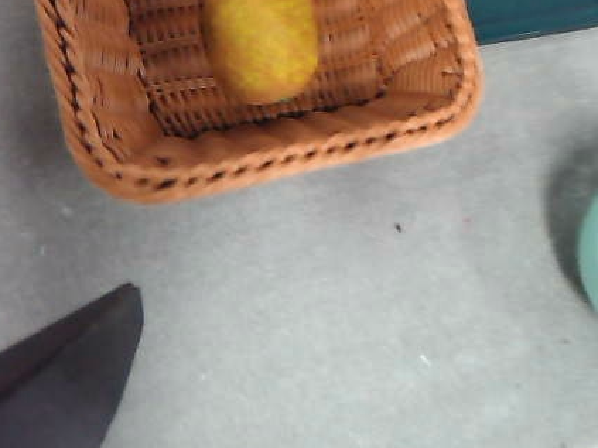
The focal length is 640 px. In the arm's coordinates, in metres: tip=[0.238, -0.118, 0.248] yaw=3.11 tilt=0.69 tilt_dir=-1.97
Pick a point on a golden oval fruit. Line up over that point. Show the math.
Golden oval fruit: at (260, 34)
Going straight down, the gripper lands at: (259, 319)
Error right in the image ≈ -0.013 m
Error up in the image ≈ 0.130 m
Image right, in the arm's axes = (cos(yaw), sin(yaw)) = (cos(3.11), sin(3.11)) = (-1.000, 0.032)
Image up, in the arm's axes = (-sin(yaw), cos(yaw)) = (-0.032, -1.000)
Move = error right × image right + error up × image up = -0.013 × (-1.000, 0.032) + 0.130 × (-0.032, -1.000) = (0.009, -0.130) m
Goal = tip + move = (0.238, -0.118) + (0.009, -0.130) = (0.247, -0.248) m
Length of the move = √(0.009² + (-0.130)²) = 0.130 m
Lined up before the move (within 0.02 m)? 0.130 ≥ 0.02, so no
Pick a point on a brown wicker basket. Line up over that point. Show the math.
Brown wicker basket: at (91, 86)
Going straight down, the gripper lands at: (259, 319)
Error right in the image ≈ -0.083 m
Error up in the image ≈ 0.094 m
Image right, in the arm's axes = (cos(yaw), sin(yaw)) = (cos(3.11), sin(3.11)) = (-1.000, 0.032)
Image up, in the arm's axes = (-sin(yaw), cos(yaw)) = (-0.032, -1.000)
Move = error right × image right + error up × image up = -0.083 × (-1.000, 0.032) + 0.094 × (-0.032, -1.000) = (0.080, -0.097) m
Goal = tip + move = (0.238, -0.118) + (0.080, -0.097) = (0.318, -0.215) m
Length of the move = √(0.080² + (-0.097)²) = 0.126 m
Lined up before the move (within 0.02 m)? 0.126 ≥ 0.02, so no
